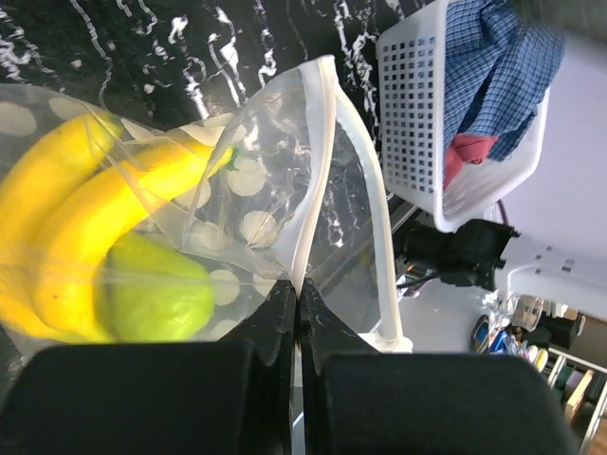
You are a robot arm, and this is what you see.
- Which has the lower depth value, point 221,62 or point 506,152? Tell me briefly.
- Point 221,62 is nearer the lens.
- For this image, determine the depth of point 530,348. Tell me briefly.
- Its depth is about 3.446 m.
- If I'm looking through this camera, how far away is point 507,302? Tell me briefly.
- 0.934 m, roughly.
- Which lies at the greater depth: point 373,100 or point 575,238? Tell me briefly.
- The more distant is point 575,238.
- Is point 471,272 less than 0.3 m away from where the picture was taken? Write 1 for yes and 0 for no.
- 0
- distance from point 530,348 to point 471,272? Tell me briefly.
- Best guess: 3.704 m.
